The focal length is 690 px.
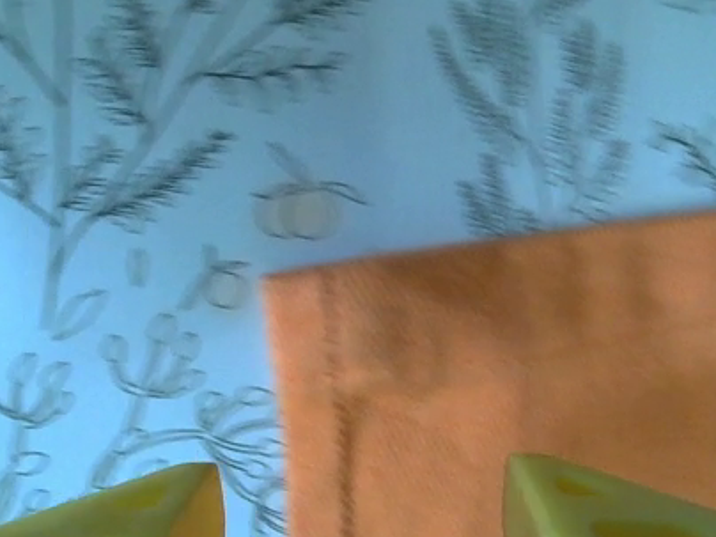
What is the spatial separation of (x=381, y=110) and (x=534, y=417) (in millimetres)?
68

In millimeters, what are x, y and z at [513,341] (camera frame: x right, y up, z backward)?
(30, -14, -136)

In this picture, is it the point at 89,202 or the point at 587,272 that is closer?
the point at 89,202

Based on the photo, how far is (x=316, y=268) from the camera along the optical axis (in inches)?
4.97

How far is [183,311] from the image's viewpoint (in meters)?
0.124

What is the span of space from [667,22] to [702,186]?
0.034 m

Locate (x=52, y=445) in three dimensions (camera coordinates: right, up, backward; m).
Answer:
(-0.055, -0.032, -0.125)

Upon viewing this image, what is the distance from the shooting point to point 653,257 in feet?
0.453

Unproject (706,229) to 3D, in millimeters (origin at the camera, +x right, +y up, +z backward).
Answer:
(70, 8, -140)

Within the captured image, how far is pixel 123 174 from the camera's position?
0.380 feet

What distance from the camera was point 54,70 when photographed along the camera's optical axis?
4.33 inches

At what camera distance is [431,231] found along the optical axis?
0.130 meters

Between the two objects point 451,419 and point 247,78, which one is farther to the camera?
point 451,419

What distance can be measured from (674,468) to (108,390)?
118mm

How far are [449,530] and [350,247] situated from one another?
6.2 centimetres

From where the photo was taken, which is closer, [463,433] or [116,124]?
[116,124]

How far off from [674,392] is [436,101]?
0.262ft

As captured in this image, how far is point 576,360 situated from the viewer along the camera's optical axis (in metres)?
0.140

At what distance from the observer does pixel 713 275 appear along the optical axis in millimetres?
141

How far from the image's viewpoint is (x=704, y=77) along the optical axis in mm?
134
